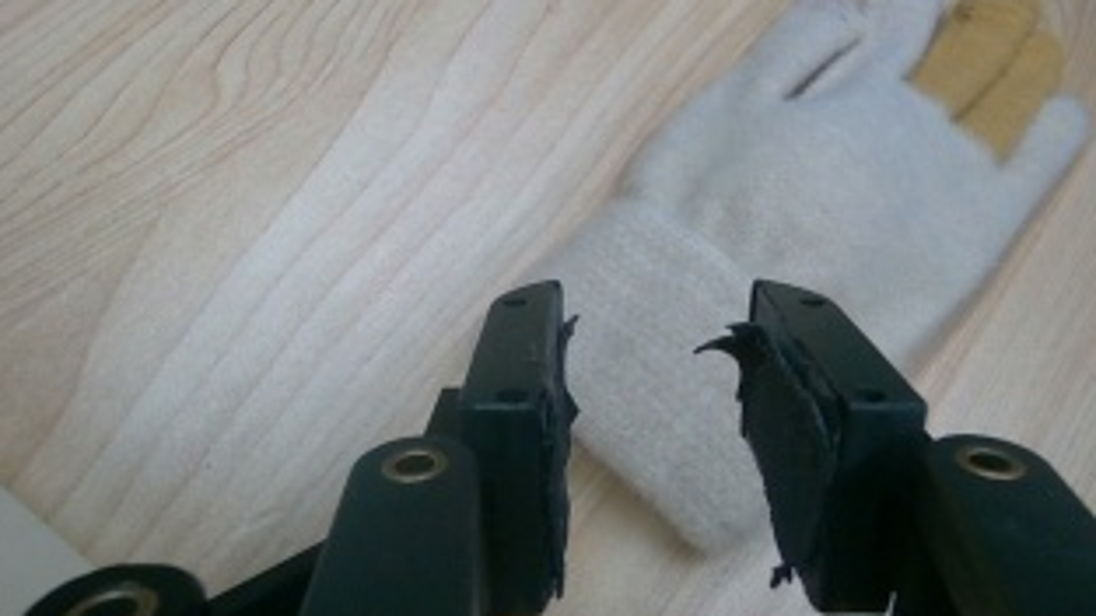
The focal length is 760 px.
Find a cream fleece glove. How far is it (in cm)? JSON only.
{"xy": [814, 183], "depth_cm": 19.8}
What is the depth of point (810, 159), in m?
0.201
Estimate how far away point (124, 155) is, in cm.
18.4
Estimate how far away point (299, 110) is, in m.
0.196
